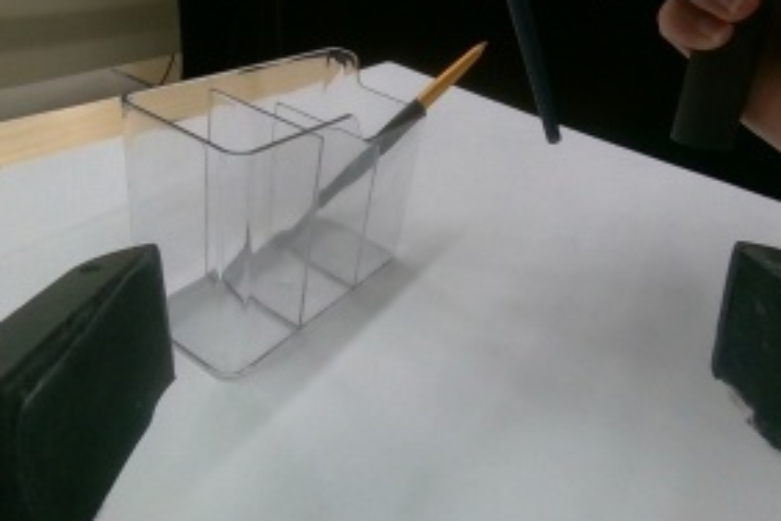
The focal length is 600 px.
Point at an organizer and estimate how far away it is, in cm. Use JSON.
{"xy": [270, 178], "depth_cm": 20.3}
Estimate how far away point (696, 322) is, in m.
0.33
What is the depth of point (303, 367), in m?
0.25
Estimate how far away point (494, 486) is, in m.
0.22
